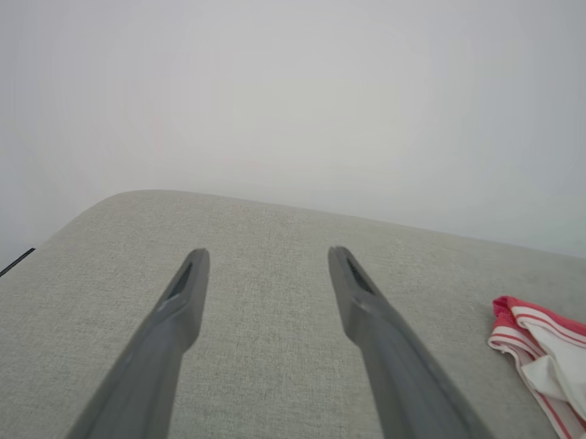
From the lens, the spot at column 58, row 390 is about 18 cm away.
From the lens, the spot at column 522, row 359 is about 24 cm away.
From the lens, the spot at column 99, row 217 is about 36 cm away.
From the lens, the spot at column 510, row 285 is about 31 cm away.
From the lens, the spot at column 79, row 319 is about 23 cm away.
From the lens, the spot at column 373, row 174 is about 57 cm away.
